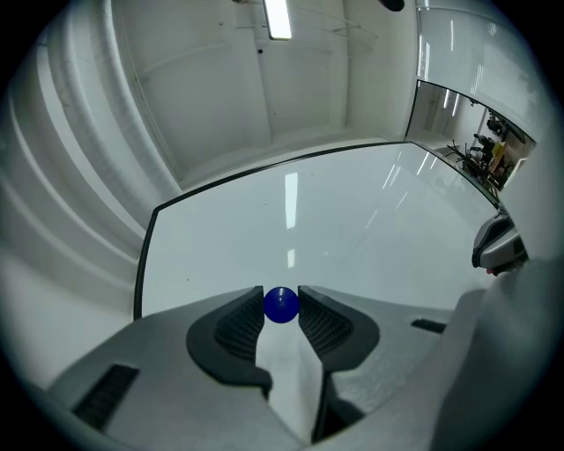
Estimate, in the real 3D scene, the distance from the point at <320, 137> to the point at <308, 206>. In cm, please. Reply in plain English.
It comes to 227.5cm.
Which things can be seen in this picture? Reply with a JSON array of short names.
["gripper", "round blue object", "white table", "white curtain", "ceiling light"]
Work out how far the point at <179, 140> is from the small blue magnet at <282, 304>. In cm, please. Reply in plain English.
I get 202.3cm.
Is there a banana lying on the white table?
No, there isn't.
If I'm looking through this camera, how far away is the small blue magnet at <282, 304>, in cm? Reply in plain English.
The camera is 8.5cm from the small blue magnet at <282, 304>.
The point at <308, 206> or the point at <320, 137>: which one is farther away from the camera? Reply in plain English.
I think the point at <320, 137>.
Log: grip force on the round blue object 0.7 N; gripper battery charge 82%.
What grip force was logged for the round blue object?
The logged grip force on the round blue object was 0.7 N.
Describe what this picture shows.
A gripper with black ridged fingertips holds a round blue object above a glossy white table with a dark edge, with pale folds of curtain on the left and a bright light overhead.
